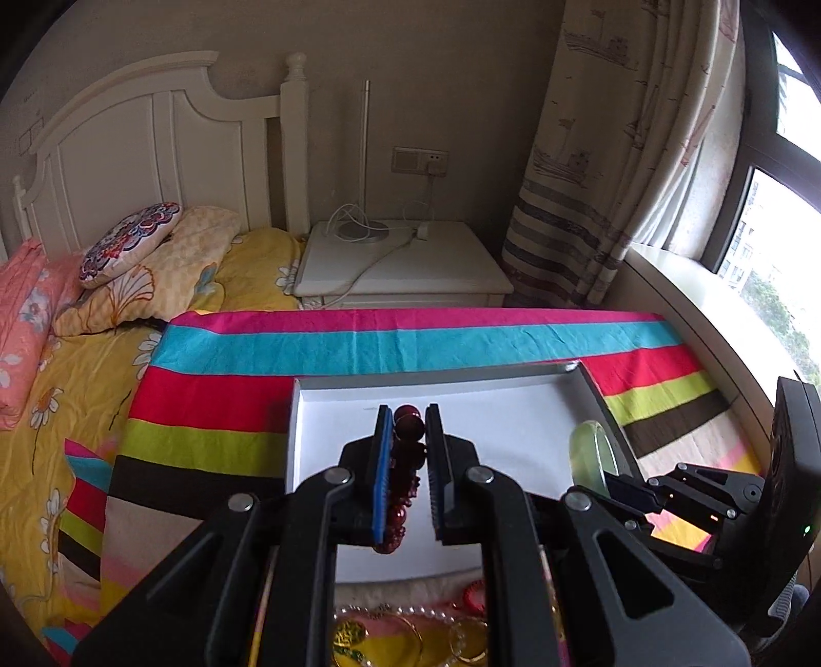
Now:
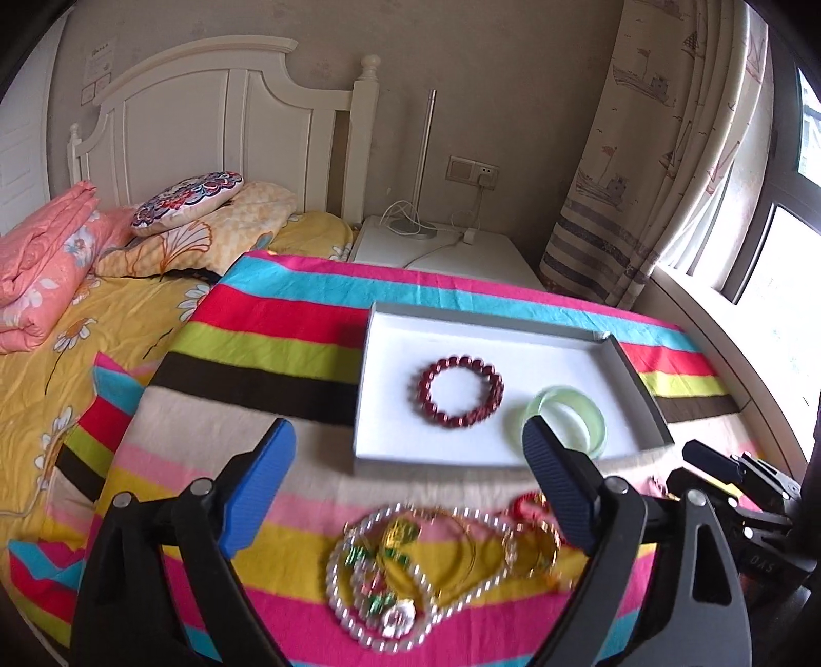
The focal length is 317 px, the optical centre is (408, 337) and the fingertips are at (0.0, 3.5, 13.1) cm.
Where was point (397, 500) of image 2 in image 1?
[343, 602]
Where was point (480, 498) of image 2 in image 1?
[426, 592]
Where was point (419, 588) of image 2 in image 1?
out of view
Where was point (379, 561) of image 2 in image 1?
[333, 659]
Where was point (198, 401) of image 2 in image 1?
[152, 511]
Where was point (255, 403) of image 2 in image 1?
[199, 510]
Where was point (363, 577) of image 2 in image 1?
out of view
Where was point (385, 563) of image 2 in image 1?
[338, 658]
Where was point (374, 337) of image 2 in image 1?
[303, 420]
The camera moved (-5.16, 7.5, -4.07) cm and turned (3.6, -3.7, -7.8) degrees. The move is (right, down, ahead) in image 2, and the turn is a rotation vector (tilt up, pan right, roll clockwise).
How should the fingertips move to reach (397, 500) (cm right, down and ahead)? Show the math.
Match in image 1: (343, 602)
Lens distortion: too large to triangulate
Depth ~ 18.9 cm
Right of the camera ~ -0.8 cm
Down from the camera ~ 10.7 cm
From the fingertips = (right, down, depth) - fingertips = (-0.8, 10.7, 18.9) - (0.0, 3.5, 13.1) = (-0.8, 7.2, 5.8) cm
Between the fingers? no
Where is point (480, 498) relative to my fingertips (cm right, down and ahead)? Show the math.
Match in image 1: (426, 592)
Lens distortion: too large to triangulate
Depth ~ 19.6 cm
Right of the camera ~ 4.9 cm
Down from the camera ~ 11.2 cm
From the fingertips = (right, down, depth) - fingertips = (4.9, 11.2, 19.6) - (0.0, 3.5, 13.1) = (4.9, 7.7, 6.5) cm
Between the fingers? no
